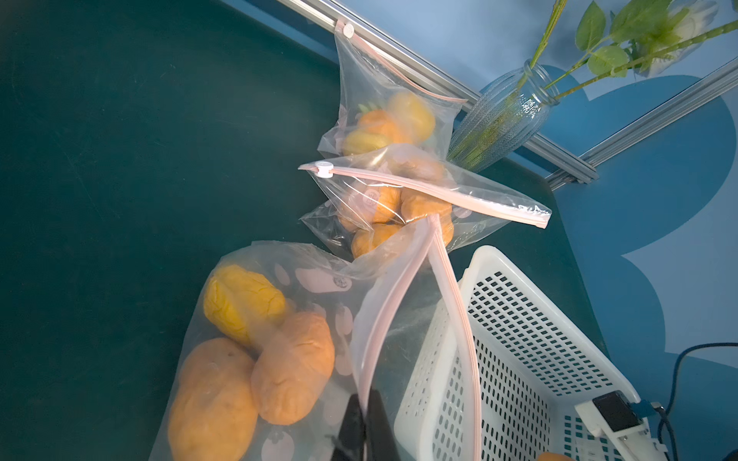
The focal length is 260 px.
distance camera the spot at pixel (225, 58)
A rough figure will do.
Approximately 14 in
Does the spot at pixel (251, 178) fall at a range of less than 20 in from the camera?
Yes
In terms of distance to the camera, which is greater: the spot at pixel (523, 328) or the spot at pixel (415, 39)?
The spot at pixel (415, 39)
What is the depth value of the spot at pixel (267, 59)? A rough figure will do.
Approximately 15 in
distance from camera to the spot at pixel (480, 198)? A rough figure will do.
Approximately 10 in
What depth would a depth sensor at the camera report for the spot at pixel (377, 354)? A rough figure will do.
Approximately 4 in
